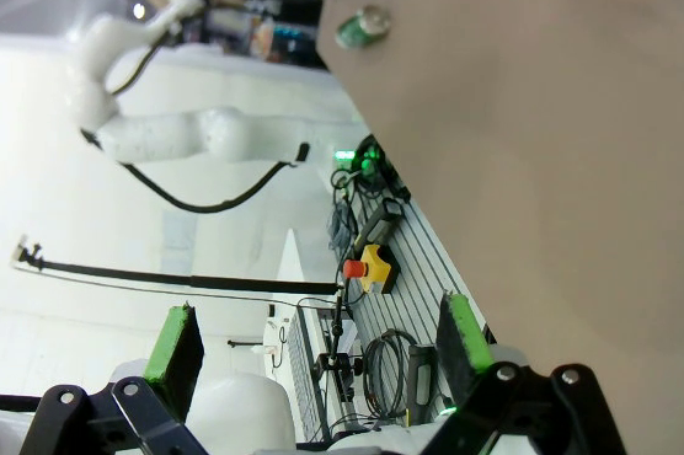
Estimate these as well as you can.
Before the grasp: does the green can fit within a 2 cm grip aperture? (yes/no) no
